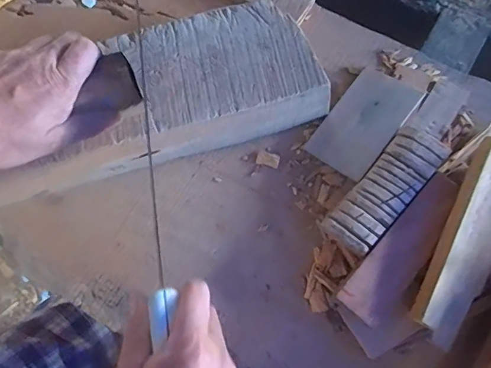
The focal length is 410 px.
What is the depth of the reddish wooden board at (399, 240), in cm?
36.9
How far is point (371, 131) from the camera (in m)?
0.417
